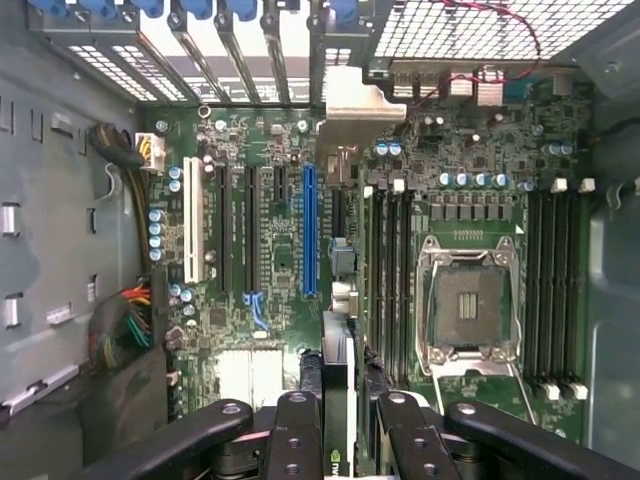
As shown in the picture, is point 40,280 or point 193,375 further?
point 193,375

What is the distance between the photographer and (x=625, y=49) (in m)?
0.205

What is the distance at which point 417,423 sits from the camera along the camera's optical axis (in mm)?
92

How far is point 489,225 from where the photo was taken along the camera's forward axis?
0.938ft

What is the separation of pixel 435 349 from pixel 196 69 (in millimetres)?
240

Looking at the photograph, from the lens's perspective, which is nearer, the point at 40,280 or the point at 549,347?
the point at 40,280

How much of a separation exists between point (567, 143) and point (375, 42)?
6.54 inches

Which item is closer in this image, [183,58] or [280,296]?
[183,58]

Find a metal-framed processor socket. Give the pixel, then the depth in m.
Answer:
(467, 305), 0.288 m

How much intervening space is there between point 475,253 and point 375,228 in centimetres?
7.5

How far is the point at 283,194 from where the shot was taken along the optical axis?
0.898ft

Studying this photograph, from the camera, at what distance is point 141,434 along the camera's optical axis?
0.743 feet

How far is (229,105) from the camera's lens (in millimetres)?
278

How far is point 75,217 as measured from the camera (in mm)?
207

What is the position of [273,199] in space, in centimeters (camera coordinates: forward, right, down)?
(27.7, -3.2, -3.2)

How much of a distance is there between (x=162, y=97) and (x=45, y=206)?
11.2cm

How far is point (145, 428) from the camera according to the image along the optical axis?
0.231 meters

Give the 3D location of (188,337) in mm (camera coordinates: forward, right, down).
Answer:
(284, -95, 67)
